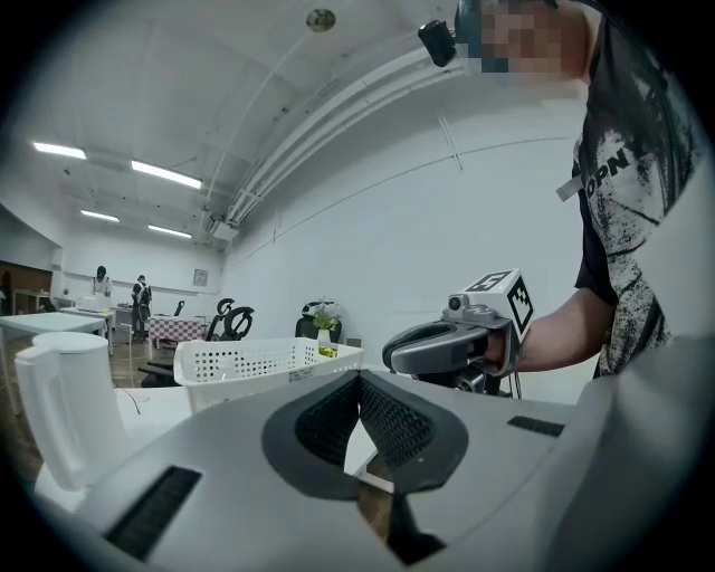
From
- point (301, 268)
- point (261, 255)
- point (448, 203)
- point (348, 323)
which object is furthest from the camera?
point (261, 255)

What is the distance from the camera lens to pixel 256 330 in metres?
2.556

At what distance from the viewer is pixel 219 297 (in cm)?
482.7

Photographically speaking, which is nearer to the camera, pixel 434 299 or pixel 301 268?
pixel 434 299

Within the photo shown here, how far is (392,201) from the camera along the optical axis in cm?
122.7

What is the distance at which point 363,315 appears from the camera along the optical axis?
1.297 m

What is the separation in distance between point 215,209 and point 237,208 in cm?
165.5

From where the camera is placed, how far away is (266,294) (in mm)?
2392

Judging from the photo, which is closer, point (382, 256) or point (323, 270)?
point (382, 256)

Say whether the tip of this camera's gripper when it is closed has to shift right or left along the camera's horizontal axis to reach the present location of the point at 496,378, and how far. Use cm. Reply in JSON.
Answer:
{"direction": "right", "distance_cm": 16.0}

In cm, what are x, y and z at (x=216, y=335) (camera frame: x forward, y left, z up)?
(453.4, 466.1, -156.8)

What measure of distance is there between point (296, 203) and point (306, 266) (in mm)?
1012

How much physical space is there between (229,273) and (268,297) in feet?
9.480

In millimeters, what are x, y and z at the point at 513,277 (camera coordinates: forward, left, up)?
(148, -173, 12)

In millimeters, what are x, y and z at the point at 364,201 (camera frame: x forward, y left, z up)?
(1395, -68, 769)

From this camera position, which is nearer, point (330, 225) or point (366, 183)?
point (366, 183)

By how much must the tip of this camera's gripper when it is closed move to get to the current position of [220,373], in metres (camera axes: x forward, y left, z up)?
(0.205, 0.335, -0.152)

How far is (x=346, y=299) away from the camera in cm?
141.6

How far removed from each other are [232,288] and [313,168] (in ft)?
11.423

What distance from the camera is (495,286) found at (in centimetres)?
16.3

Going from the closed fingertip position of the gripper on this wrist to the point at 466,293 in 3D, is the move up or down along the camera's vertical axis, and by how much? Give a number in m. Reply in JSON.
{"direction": "up", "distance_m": 0.047}

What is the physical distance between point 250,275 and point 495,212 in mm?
3560

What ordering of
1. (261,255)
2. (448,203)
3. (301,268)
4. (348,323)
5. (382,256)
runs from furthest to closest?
1. (261,255)
2. (301,268)
3. (348,323)
4. (382,256)
5. (448,203)

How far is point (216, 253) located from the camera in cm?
470.2

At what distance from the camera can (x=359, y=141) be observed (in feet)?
5.002

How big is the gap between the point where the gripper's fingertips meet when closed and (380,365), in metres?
1.175

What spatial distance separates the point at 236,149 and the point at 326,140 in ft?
6.420
